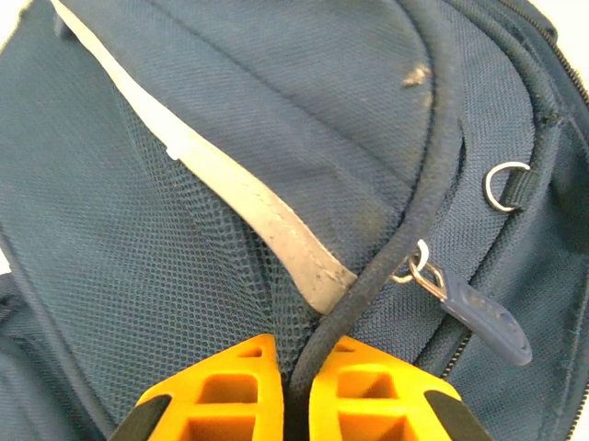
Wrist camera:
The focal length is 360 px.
distance camera the spot at pixel (372, 401)

60 mm

Please tell me the depth of the spot at pixel (161, 347) as seen from the camera.

108 mm

is the camera less than 30 mm away from the spot at pixel (298, 392)
Yes or no?

no

The spot at pixel (129, 289) is how far from the camera?

117 mm

For this image, determine the depth of the spot at pixel (310, 245).

79 mm

How far away from the viewer does the spot at pixel (340, 360) sit?

74 mm

Give me the depth of the spot at pixel (246, 249).

88 mm

What's the as-the-crow-flies distance from the spot at pixel (161, 347) to the spot at pixel (310, 245)?

61 mm

